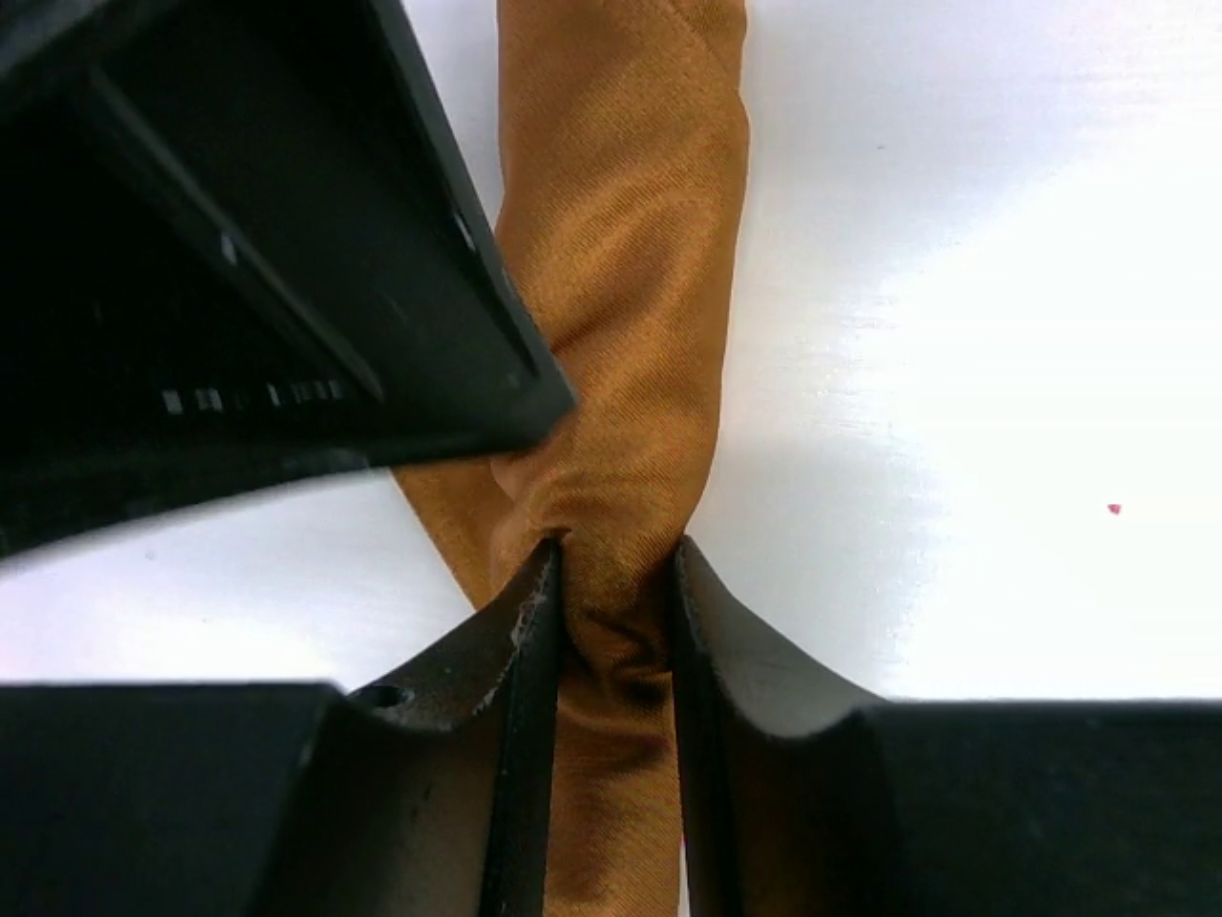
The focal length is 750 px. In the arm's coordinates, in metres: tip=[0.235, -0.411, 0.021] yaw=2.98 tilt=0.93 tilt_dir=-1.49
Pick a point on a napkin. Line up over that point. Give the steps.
Napkin: pixel (623, 249)
Going straight down, the gripper lands at: (613, 555)
Offset right in the image ~ 0.008 m
Offset up in the image ~ 0.055 m
Image right, in the arm's axes = (cos(yaw), sin(yaw)) = (cos(2.98), sin(2.98)) = (-0.987, 0.161)
Image up, in the arm's axes = (-sin(yaw), cos(yaw)) = (-0.161, -0.987)
Move = offset right * image right + offset up * image up = 0.008 * (-0.987, 0.161) + 0.055 * (-0.161, -0.987) = (-0.017, -0.053) m
New position = tip + move = (0.235, -0.411) + (-0.017, -0.053) = (0.218, -0.464) m
Distance to move = sqrt((-0.017)**2 + (-0.053)**2) = 0.056 m
Already lined up (within 0.02 m)? 0.056 >= 0.02, so no
